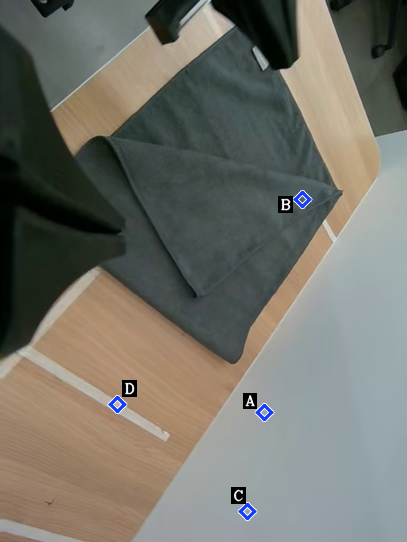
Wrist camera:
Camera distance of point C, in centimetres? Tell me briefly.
39.5 cm.
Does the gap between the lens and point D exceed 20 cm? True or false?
true
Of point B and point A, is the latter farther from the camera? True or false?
false
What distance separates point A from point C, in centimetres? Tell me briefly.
Close to 12.3 cm.
